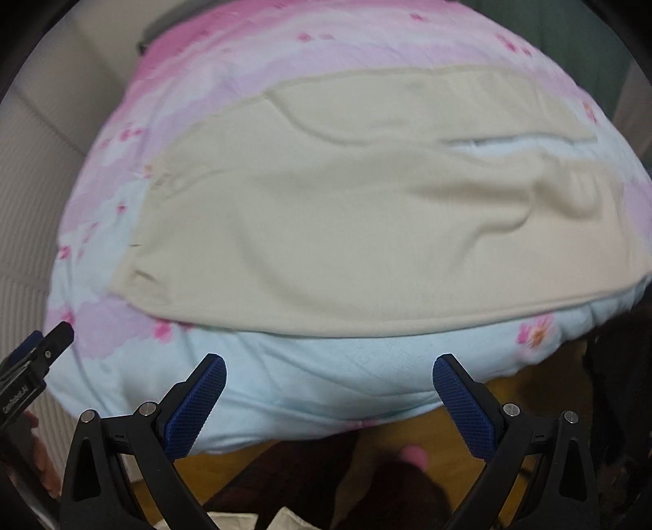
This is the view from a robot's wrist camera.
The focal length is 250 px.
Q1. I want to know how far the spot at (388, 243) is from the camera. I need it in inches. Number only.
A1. 9.3

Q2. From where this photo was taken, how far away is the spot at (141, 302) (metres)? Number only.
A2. 0.272

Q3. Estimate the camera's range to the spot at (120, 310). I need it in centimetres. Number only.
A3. 31.6

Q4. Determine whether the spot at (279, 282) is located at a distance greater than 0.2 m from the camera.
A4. Yes

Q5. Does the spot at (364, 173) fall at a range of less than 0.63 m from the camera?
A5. Yes

